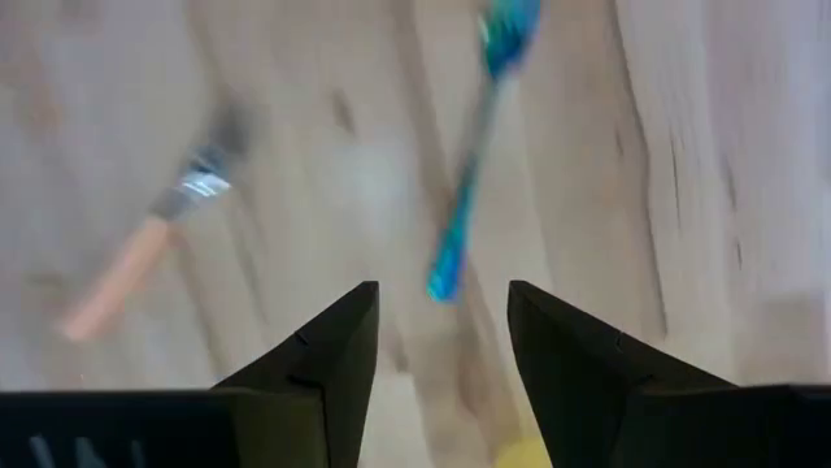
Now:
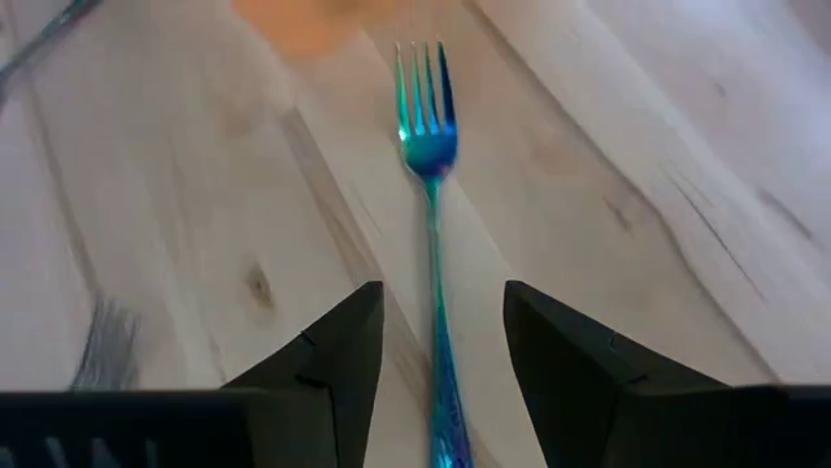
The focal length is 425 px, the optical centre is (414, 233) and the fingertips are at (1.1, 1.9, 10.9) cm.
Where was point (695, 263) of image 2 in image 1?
[651, 192]
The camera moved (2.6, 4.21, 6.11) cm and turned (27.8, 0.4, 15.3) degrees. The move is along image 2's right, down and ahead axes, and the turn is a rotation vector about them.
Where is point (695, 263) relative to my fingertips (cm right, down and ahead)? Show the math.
Match in image 1: (651, 192)
Lens distortion: small
Without the rotation = (651, 192) rotated by (-27.8, -0.4, -15.3) degrees = (664, 338)
Shift in y = 338 - 263 = 75 px
Pixels from centre = 338 - 233 = 105 px
Depth = (focal length * move down - pixels from centre * move ahead) / shift = (425 * 4.21 - 105 * 6.11) / 75 = (1789.25 - 641.55) / 75 = 1147.7 / 75 = 15.3 cm
Right of the camera = (x - centre x) * depth / focal length = (695 - 414) * 15.3 / 425 = 10.1 cm
Down from the camera = (y - centre y) * depth / focal length = (263 - 233) * 15.3 / 425 = 1.1 cm
From the fingertips = (right, down, depth) - fingertips = (10.1, 1.1, 15.3) - (1.1, 1.9, 10.9) = (9.0, -0.8, 4.4) cm
Would closing now pinch that exact spot? no
